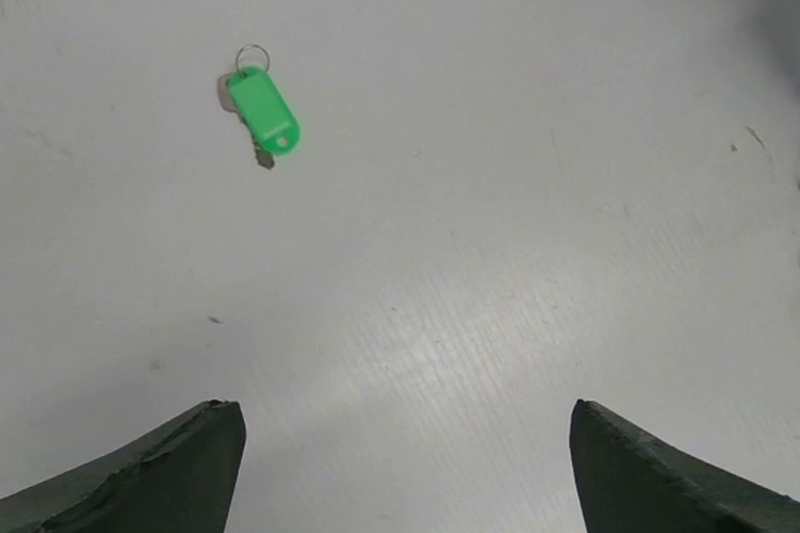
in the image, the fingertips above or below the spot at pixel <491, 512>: above
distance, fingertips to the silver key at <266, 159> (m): 0.22
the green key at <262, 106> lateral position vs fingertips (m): 0.07 left
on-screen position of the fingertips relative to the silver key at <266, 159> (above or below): below
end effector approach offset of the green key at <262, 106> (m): 0.21
